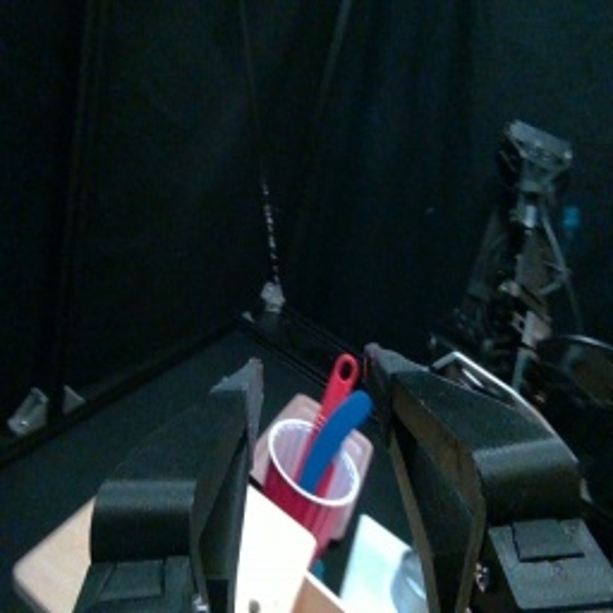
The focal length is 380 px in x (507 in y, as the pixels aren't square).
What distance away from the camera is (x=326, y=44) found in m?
0.831

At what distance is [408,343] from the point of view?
0.910 m

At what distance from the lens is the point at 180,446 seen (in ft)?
0.277

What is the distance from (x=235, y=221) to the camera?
727 millimetres

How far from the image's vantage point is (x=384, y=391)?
0.408 feet

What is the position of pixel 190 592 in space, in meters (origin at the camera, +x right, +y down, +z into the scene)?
(-0.022, 0.038, 0.067)

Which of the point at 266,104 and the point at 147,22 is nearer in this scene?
the point at 147,22

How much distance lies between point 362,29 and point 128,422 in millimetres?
756

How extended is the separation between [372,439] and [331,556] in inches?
9.64

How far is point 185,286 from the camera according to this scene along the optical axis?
0.645 metres

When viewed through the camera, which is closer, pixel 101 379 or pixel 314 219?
pixel 101 379

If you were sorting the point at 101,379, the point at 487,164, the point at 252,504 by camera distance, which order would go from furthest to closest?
the point at 487,164 → the point at 101,379 → the point at 252,504

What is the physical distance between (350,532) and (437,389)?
0.450m

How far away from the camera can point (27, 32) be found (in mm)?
332

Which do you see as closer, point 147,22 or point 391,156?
point 147,22

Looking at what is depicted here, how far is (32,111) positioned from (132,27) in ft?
0.453

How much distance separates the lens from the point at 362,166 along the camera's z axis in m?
0.871

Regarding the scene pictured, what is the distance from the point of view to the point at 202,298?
2.298 ft

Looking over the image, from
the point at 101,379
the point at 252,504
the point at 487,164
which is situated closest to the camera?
the point at 252,504

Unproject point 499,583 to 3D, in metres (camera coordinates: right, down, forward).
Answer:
(0.035, 0.037, 0.067)

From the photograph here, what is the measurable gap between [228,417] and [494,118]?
0.856 meters

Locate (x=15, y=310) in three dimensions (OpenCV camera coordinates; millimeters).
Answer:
(-306, -1, 385)

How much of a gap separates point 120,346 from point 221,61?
0.354 metres
